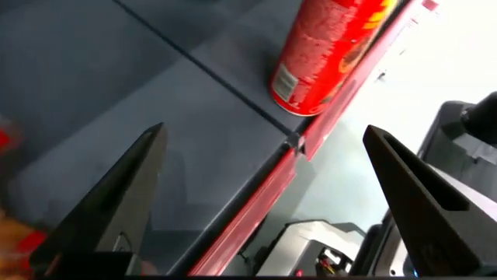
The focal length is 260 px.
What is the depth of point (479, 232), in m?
0.07
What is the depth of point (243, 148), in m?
0.23
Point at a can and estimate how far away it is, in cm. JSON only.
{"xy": [337, 24], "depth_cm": 17.2}
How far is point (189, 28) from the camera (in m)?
0.28
